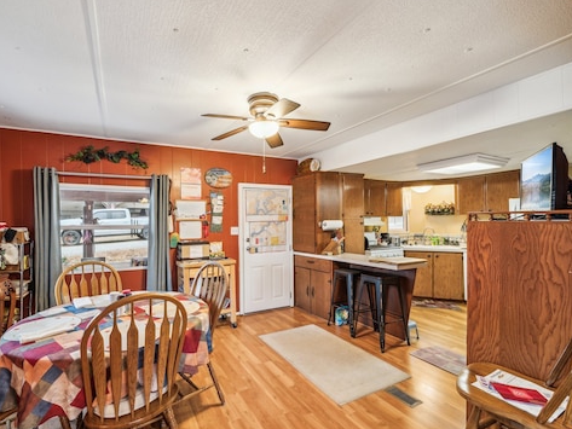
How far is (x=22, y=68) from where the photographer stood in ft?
6.22

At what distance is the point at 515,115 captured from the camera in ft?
8.09

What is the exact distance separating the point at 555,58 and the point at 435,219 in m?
4.00

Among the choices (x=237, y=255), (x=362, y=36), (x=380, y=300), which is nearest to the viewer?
(x=362, y=36)

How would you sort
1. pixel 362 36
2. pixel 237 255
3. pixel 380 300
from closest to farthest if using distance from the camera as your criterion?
pixel 362 36, pixel 380 300, pixel 237 255

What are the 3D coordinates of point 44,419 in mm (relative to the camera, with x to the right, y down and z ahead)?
(-1124, 953, 1206)

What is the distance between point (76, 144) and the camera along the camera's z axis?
3.34m

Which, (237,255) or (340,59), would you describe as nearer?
(340,59)

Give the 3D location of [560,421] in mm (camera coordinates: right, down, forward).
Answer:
(1111, 852, 1296)

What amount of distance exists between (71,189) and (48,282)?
1.11 meters

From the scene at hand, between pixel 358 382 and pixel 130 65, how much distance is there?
3.04m

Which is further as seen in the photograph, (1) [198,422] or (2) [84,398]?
(1) [198,422]

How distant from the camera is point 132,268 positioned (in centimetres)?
359

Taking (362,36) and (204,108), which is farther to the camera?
(204,108)

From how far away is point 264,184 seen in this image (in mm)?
4668

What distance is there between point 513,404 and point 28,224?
4.35m

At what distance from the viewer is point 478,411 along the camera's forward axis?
1.50 m

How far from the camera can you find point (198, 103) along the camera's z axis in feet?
8.61

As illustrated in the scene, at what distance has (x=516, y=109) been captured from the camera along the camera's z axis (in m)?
2.46

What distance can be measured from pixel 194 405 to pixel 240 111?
2.58m

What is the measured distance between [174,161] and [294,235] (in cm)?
216

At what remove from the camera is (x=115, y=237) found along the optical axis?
11.6ft

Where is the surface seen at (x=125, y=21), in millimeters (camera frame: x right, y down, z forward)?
(-876, -1039, 1532)
